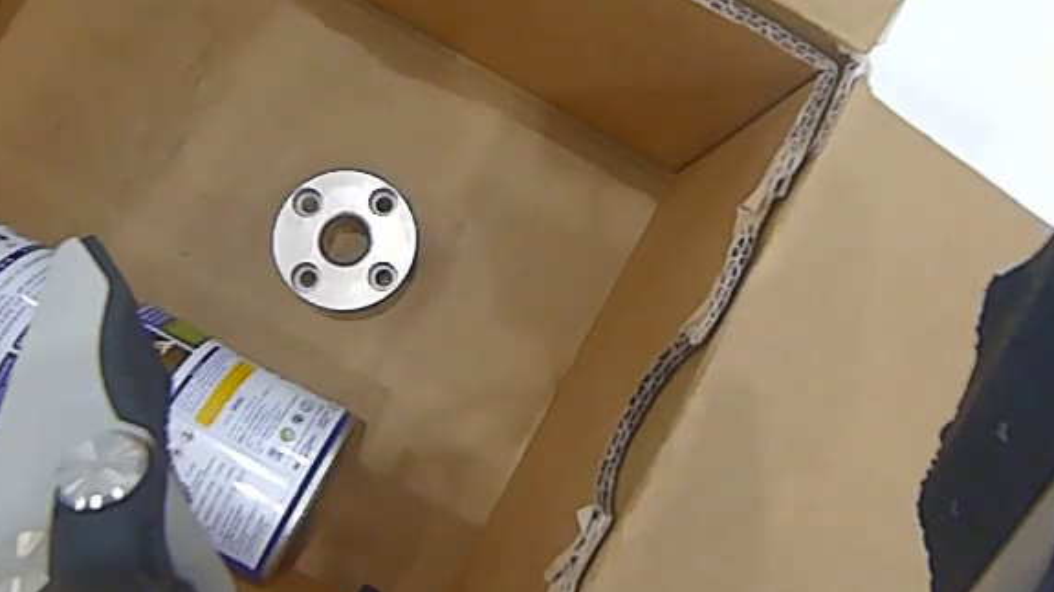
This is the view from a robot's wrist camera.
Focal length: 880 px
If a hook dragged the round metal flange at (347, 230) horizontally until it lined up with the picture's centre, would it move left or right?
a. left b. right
b
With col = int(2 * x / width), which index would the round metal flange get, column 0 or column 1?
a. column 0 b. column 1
a
